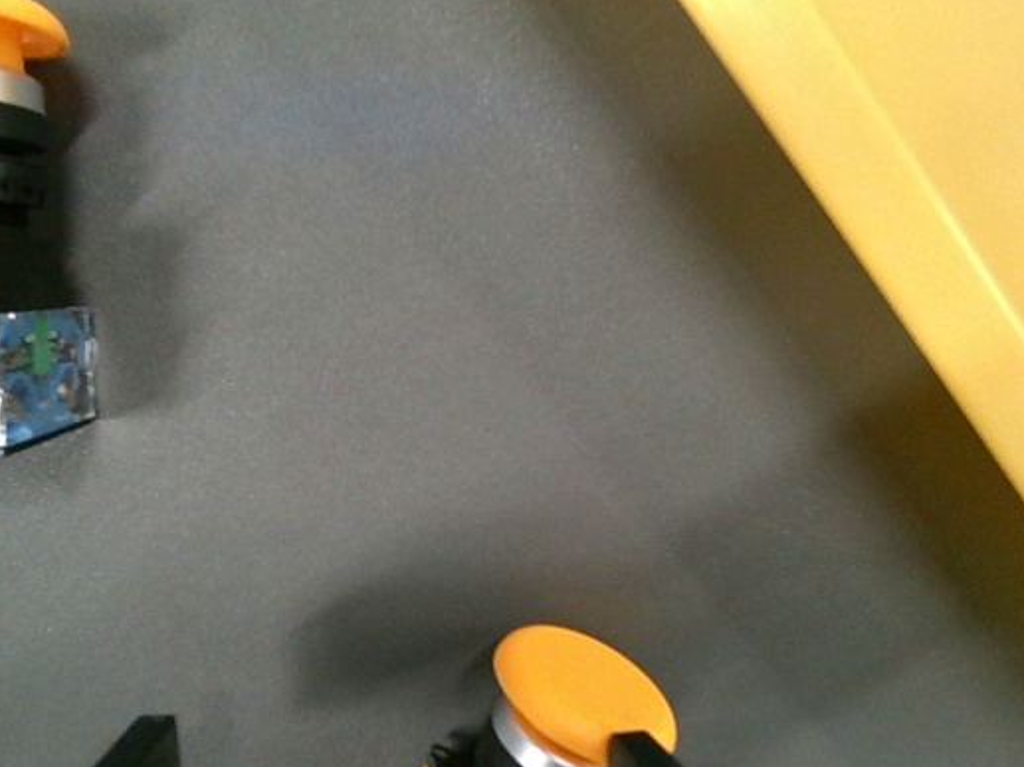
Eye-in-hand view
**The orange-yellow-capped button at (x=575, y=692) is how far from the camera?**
~15.5 cm

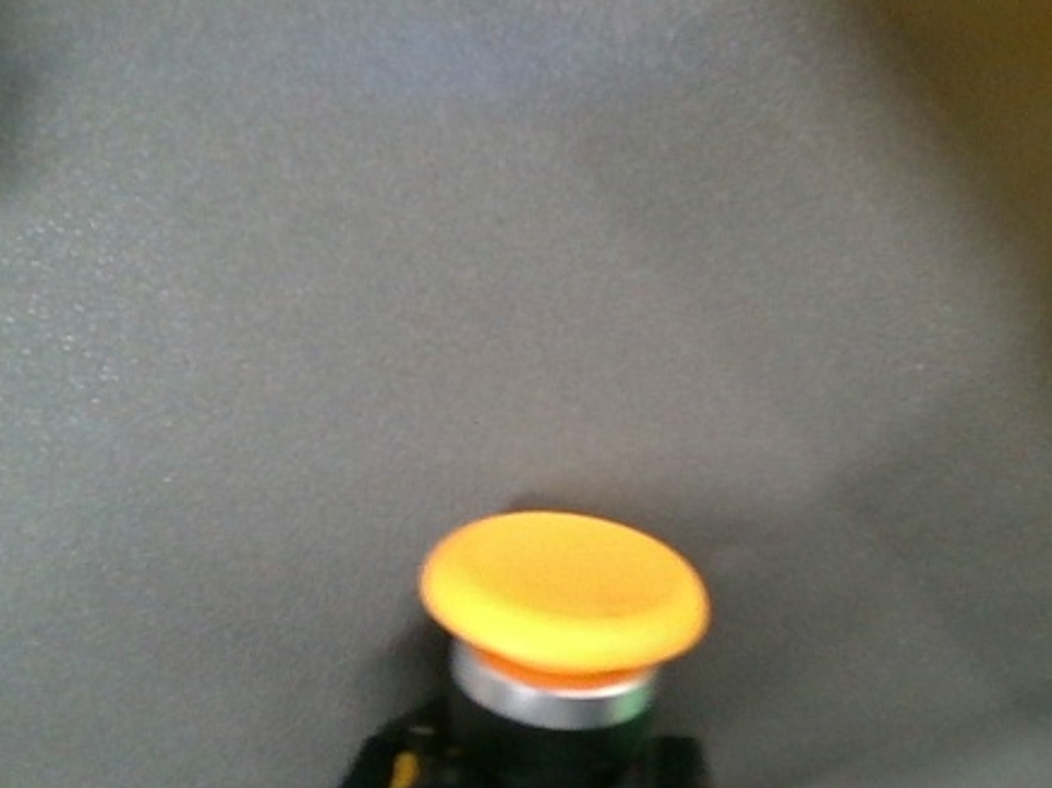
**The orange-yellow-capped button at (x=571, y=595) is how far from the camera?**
~12.7 cm

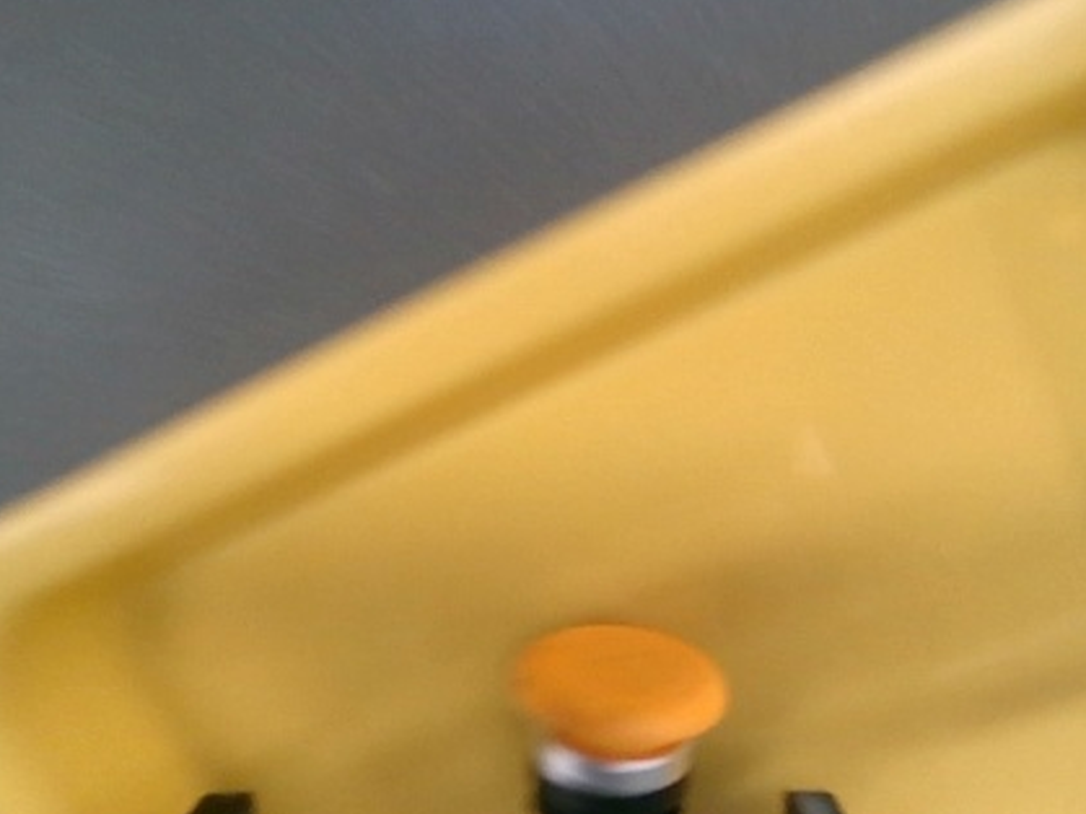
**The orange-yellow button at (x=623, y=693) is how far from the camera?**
~17.7 cm

